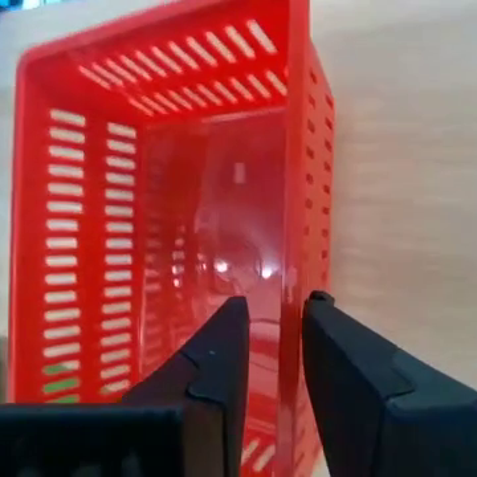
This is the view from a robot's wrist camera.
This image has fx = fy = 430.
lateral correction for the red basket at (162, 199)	left
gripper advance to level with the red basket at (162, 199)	95 mm
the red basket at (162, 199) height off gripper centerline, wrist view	up: 4 mm
